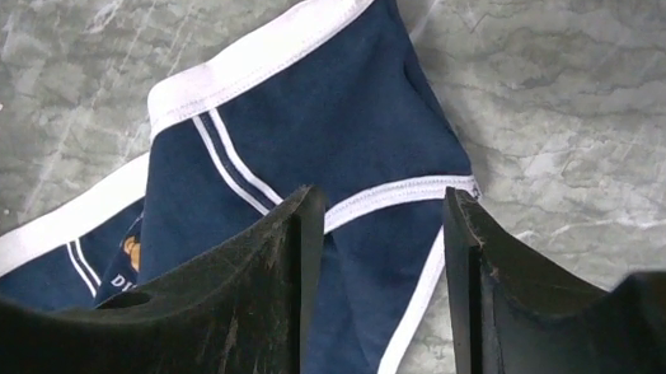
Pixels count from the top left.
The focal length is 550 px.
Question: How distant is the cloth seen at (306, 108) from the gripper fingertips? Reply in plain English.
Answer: Measured at the fingertips, my distance to the cloth seen at (306, 108) is 7.3 centimetres.

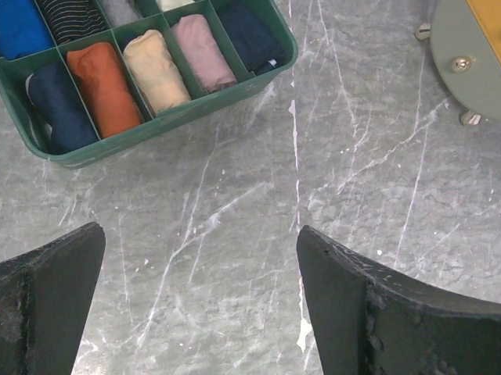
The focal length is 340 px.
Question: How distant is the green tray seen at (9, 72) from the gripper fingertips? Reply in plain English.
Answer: Measured at the fingertips, my distance to the green tray seen at (9, 72) is 30.8 centimetres.

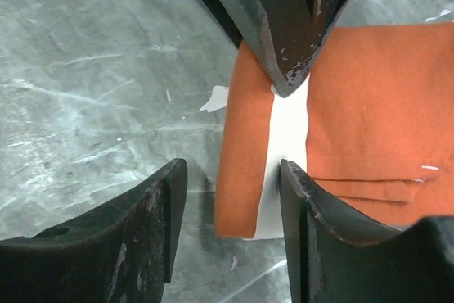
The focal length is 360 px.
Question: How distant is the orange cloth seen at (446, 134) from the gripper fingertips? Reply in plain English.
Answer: Measured at the fingertips, my distance to the orange cloth seen at (446, 134) is 10.9 centimetres.

